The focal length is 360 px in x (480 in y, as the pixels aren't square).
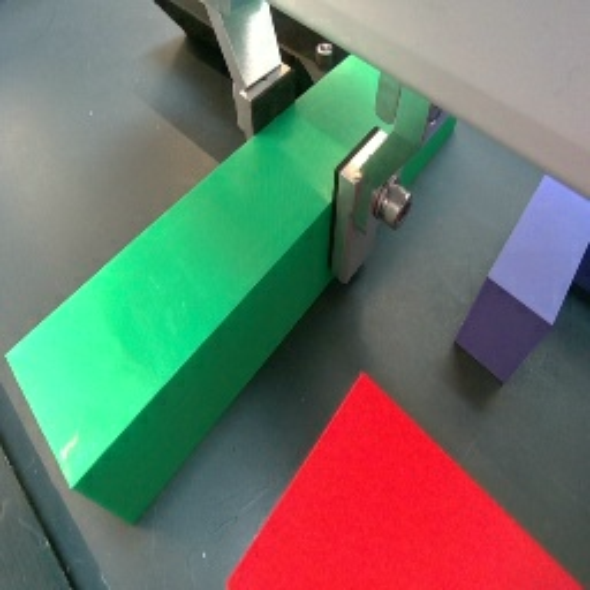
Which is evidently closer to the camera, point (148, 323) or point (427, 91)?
point (427, 91)

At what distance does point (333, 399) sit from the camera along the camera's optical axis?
125 mm

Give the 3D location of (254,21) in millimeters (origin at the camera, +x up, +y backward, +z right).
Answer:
(76, -132, -13)

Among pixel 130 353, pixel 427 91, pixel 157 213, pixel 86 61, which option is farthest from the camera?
pixel 86 61

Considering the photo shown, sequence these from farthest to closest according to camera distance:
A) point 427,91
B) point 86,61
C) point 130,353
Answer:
point 86,61 > point 130,353 > point 427,91

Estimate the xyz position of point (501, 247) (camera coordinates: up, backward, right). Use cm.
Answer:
(1.5, -15.3, 9.1)

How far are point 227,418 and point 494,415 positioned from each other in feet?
0.30

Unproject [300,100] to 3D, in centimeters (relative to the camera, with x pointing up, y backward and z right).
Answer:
(6.3, -15.4, 0.5)

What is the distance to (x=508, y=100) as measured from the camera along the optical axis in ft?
0.19

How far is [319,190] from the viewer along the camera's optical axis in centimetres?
13.0

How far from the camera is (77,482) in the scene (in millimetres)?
88

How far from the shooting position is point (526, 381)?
12.6cm

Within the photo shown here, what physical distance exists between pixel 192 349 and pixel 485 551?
7.9 cm

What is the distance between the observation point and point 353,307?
0.14 metres

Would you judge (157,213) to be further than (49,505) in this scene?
Yes

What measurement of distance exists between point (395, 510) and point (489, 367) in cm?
9.8

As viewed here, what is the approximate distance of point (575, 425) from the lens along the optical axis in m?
0.12

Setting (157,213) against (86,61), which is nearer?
(157,213)

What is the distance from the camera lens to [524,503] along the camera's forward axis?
0.357ft

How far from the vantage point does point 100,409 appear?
0.314 feet

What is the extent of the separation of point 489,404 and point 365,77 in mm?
113

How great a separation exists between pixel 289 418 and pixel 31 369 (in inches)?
3.06

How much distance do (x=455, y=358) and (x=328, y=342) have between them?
0.152 ft
